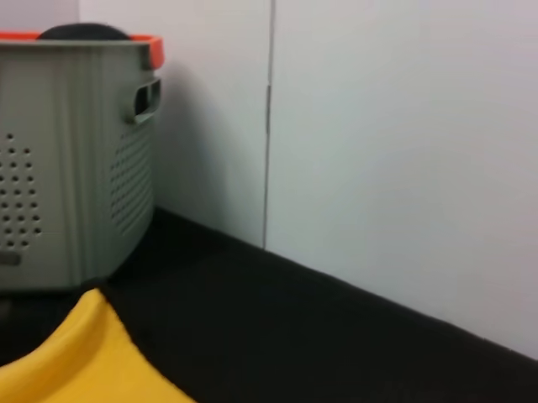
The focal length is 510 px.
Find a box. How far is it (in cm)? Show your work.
Location: (75, 168)
Edge pixels: (81, 38), (81, 284)
Apparent size = 284 - 38 = 246 px
Physical size ≈ 18.8 cm
Depth = focal length × physical size / apparent size = 510 × 18.8 / 246 = 39.0 cm
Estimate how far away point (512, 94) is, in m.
0.33
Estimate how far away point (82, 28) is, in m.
0.45
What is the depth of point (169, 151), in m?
0.61
